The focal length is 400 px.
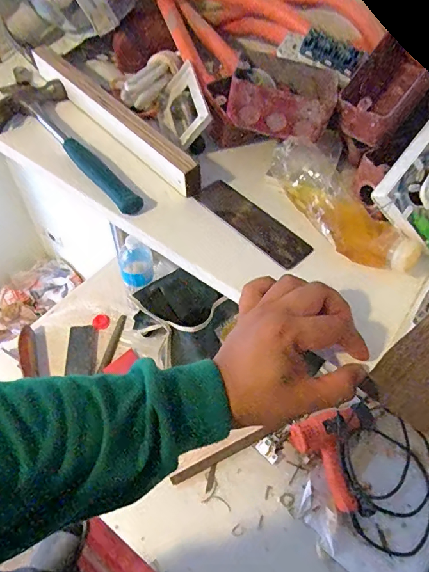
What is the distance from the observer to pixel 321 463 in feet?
2.774

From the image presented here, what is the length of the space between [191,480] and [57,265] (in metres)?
1.295

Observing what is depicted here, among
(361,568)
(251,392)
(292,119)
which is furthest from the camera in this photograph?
(361,568)

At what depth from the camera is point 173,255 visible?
15.86 inches

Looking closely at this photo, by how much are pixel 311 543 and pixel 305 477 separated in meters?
0.116

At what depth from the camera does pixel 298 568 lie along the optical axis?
0.745m

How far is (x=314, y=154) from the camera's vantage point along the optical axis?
409 mm

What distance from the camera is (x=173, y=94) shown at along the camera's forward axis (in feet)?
1.643

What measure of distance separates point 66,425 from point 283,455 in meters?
0.706

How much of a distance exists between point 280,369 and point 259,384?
0.019 m

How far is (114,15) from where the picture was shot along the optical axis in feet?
1.685

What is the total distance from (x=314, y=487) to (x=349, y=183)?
66.4 cm

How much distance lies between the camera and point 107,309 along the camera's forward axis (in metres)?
1.034

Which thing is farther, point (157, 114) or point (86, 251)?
point (86, 251)

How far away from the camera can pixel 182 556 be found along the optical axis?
76.1 cm

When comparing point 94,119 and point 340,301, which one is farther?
point 94,119

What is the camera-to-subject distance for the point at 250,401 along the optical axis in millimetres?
292

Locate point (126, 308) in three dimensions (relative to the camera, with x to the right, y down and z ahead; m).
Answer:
(-0.226, 0.058, 1.038)

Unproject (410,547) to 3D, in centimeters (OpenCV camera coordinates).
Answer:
(37.6, 50.2, 77.5)

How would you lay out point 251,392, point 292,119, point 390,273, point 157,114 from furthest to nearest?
point 157,114, point 292,119, point 390,273, point 251,392

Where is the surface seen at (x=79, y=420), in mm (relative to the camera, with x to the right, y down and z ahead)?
(-88, 88, 265)

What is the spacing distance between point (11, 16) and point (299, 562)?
98.9cm

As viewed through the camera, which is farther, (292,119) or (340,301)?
(292,119)
